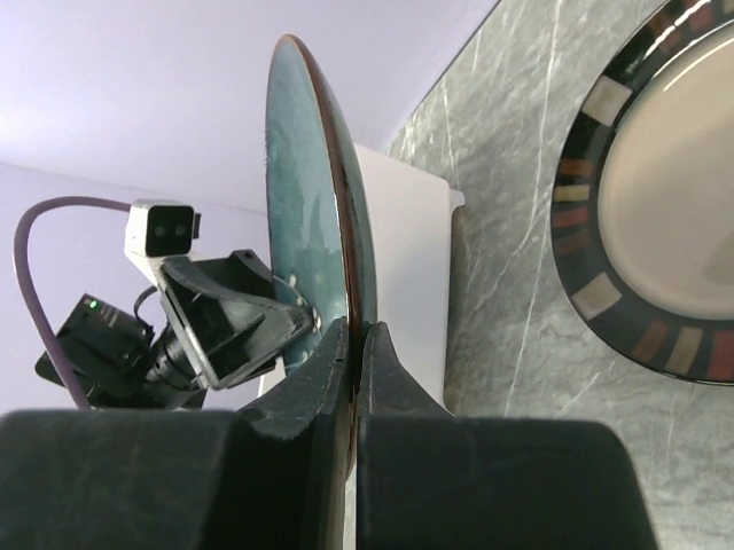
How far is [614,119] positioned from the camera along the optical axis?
0.302 meters

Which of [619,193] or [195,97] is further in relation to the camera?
[195,97]

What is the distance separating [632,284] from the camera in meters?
0.273

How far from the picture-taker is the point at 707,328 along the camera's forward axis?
0.226 meters

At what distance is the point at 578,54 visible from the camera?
39.0 cm

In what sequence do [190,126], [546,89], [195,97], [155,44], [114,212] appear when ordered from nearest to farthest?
1. [546,89]
2. [155,44]
3. [195,97]
4. [190,126]
5. [114,212]

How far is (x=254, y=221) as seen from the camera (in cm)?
109.4

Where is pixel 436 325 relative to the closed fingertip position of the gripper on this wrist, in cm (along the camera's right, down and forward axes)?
(6.9, 3.7, 32.4)

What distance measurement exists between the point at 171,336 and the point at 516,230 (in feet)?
1.038

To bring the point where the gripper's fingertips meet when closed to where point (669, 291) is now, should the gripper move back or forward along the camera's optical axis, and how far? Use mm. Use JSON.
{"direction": "forward", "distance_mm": 103}

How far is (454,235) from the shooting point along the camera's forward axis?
0.540 metres

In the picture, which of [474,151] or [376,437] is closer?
[376,437]

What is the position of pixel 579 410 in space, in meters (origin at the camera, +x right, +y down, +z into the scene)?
(0.148, 0.100, 0.324)

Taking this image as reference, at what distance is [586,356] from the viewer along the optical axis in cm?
32.7

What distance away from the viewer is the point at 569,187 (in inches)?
12.77

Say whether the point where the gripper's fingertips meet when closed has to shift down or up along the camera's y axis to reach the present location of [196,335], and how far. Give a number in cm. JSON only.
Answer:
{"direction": "down", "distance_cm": 2.4}

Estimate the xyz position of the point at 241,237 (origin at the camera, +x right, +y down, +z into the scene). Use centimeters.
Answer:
(-31.9, -8.3, 107.1)

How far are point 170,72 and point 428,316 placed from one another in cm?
56.0

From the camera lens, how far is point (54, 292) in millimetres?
894

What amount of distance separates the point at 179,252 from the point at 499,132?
1.137 feet

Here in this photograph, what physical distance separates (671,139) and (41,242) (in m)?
1.073

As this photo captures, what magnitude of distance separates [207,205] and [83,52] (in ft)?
1.475

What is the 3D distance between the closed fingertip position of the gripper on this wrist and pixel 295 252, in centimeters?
13.4

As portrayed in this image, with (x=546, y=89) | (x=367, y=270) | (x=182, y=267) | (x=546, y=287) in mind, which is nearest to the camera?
(x=367, y=270)

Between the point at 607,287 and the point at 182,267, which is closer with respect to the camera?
the point at 607,287

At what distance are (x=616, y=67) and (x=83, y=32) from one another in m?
0.681

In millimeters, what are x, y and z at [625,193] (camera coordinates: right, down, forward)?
(163, -52, 292)
